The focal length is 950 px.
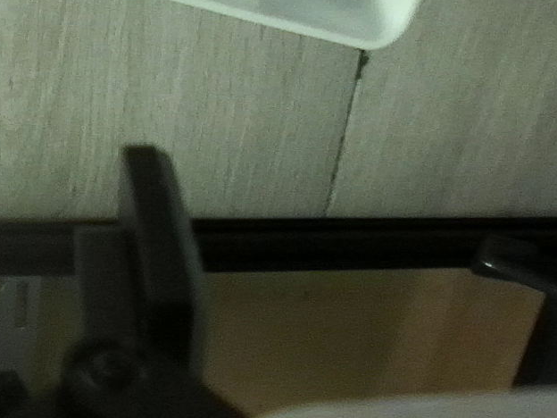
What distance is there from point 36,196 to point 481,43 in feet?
0.750

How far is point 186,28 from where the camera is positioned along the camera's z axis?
0.445m

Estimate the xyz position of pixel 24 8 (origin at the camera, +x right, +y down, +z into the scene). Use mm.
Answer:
(-111, -89, 414)

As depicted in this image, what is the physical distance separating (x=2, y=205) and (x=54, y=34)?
0.093 m

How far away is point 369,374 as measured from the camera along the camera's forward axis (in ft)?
1.962

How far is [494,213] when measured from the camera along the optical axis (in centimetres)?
55.9

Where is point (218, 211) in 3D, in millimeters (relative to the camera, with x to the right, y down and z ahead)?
(-31, 1, 503)

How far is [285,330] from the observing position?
22.05 inches

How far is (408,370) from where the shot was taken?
0.607m

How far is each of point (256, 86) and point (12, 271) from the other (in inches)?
5.91

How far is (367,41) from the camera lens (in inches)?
14.16

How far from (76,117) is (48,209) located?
2.06 inches

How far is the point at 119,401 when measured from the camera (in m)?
0.103

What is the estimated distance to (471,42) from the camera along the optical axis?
0.497 meters

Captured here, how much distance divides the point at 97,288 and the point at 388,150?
0.400 metres

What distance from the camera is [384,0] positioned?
365mm

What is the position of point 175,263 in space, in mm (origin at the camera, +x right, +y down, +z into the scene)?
(-13, 7, 120)

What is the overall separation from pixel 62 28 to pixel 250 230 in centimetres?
15.0
